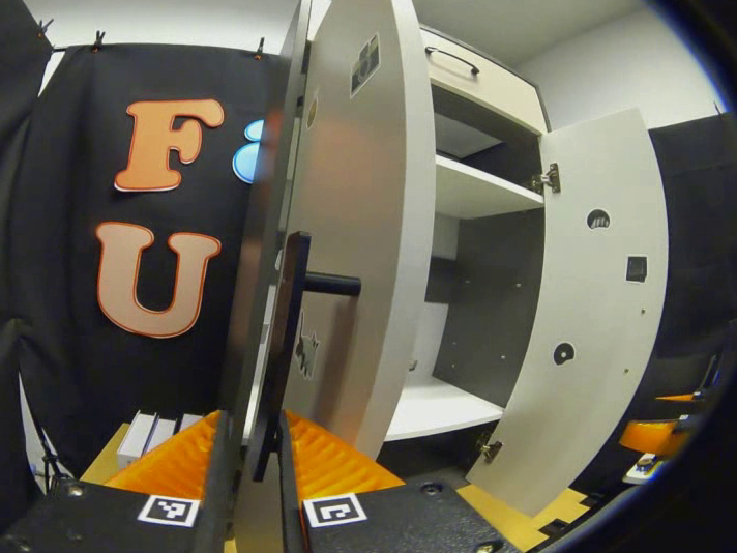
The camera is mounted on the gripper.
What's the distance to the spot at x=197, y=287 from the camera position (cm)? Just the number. 32.0
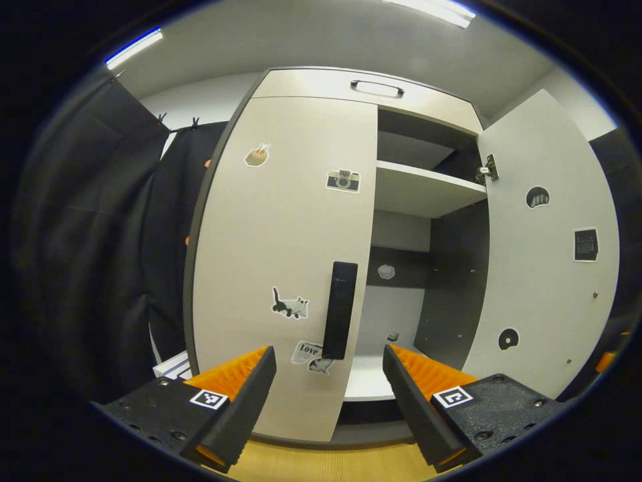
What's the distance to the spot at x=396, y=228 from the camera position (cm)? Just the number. 58.7
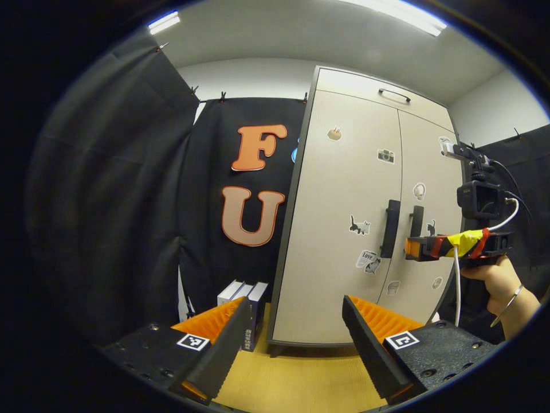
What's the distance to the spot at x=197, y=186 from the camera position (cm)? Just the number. 95.3
